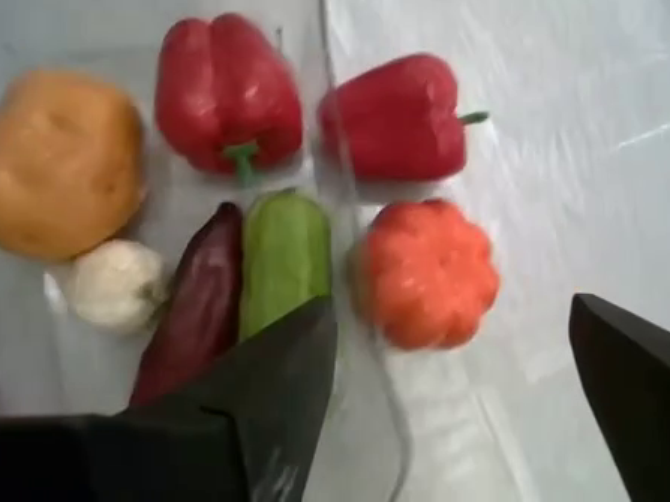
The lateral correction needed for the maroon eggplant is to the left.
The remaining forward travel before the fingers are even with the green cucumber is 4.9 in.
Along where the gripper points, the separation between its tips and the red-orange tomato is 4.5 in.
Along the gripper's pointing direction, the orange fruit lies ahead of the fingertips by 4.4 in.
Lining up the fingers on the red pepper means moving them 3.7 in left and 1.6 in up.
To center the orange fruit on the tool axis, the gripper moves 6.3 in left and 0.5 in up.
